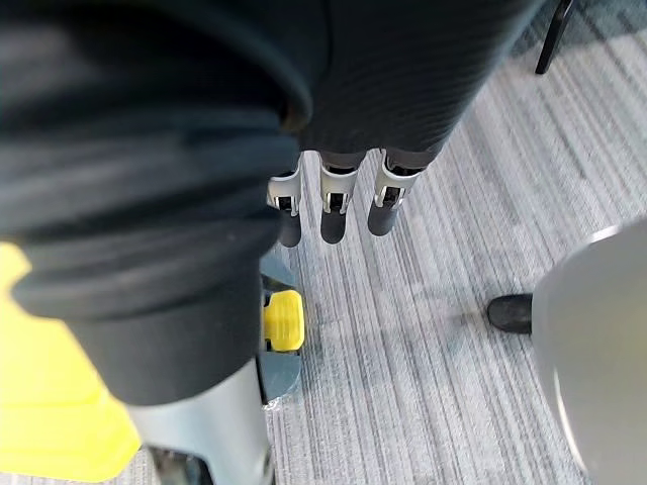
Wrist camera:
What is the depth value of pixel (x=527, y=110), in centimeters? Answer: about 61.1 centimeters
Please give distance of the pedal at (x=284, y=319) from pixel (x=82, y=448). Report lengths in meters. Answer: about 0.378 meters
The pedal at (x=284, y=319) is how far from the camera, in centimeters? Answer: about 59.1 centimeters
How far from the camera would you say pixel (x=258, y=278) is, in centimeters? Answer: about 6.5 centimeters
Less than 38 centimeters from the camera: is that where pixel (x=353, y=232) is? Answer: no
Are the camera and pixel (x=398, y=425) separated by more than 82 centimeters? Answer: no
